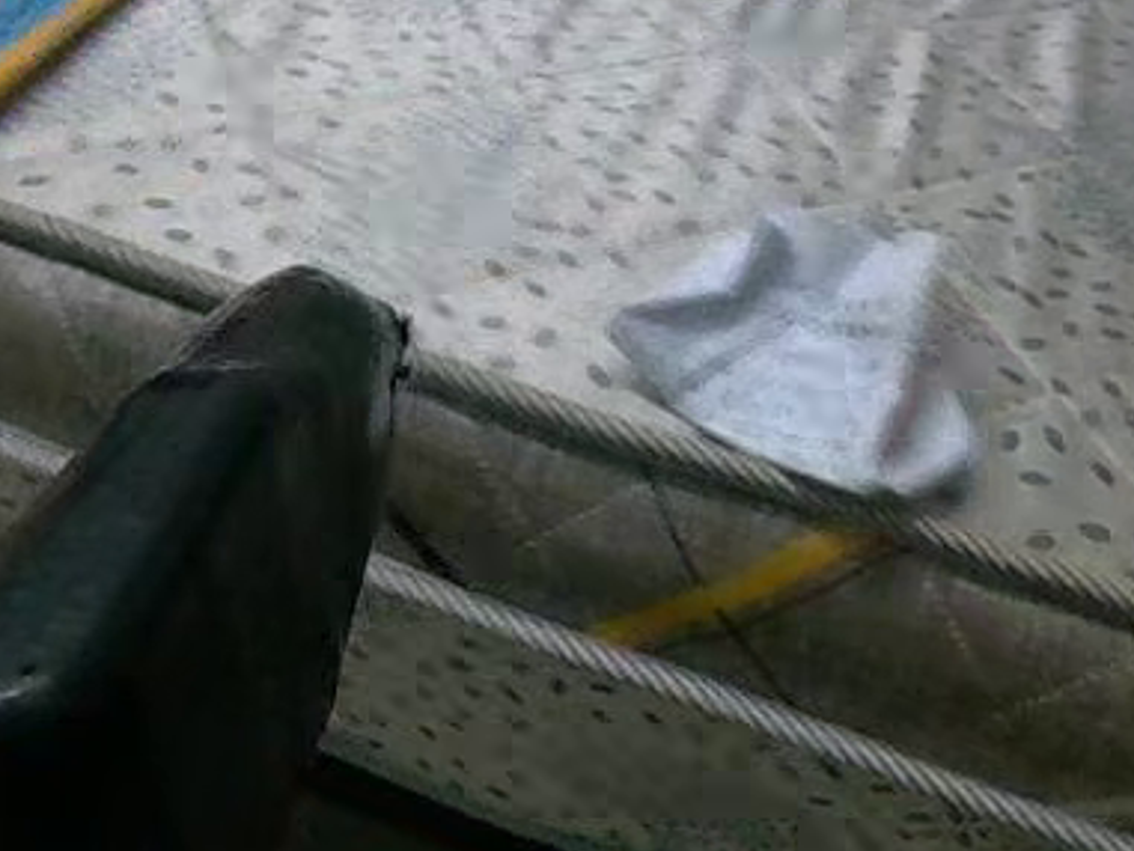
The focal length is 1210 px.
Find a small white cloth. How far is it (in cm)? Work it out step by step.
Position in the image: (799, 346)
Edges: (618, 315), (982, 377)
Apparent size = √((982 − 618)² + (377 − 315)²) = 369 px
True size ≈ 11.9 cm
Distance = focal length × true size ÷ apparent size = 1210 × 11.9 ÷ 369 = 39.0 cm
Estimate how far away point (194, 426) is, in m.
0.07
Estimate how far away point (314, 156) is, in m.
0.42
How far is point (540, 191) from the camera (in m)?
0.42
